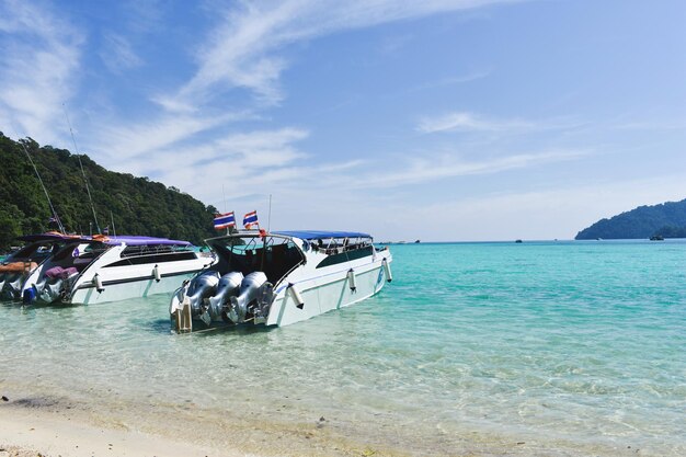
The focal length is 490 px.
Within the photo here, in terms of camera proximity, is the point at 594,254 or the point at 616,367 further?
the point at 594,254

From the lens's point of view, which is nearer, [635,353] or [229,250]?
[635,353]

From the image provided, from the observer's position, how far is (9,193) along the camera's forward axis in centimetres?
6009

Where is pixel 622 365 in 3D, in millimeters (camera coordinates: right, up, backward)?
(5114, -2502, -8891)

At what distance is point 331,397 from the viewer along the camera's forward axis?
279 inches

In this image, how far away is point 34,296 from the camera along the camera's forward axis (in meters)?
17.0

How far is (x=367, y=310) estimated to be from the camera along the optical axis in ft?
53.1

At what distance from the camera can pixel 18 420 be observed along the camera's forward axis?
229 inches

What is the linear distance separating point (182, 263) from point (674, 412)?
1929 cm

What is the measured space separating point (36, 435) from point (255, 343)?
584 cm

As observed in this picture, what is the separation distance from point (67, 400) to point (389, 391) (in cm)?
459

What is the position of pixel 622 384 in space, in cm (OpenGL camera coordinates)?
(445, -247, -774)

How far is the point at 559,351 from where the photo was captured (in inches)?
397

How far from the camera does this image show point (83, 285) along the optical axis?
660 inches

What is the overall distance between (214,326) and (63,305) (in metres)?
8.20

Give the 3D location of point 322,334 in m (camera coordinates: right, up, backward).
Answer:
(-0.49, -2.59, -11.88)

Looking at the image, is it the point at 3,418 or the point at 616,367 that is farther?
the point at 616,367

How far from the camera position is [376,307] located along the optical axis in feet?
56.0

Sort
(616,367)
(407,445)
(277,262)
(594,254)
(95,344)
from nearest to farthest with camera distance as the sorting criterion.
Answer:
(407,445), (616,367), (95,344), (277,262), (594,254)

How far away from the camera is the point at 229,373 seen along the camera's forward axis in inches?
332

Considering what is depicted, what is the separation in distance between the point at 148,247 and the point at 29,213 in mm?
51304

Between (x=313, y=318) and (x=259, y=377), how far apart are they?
5.90 m

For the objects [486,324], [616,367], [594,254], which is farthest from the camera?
[594,254]
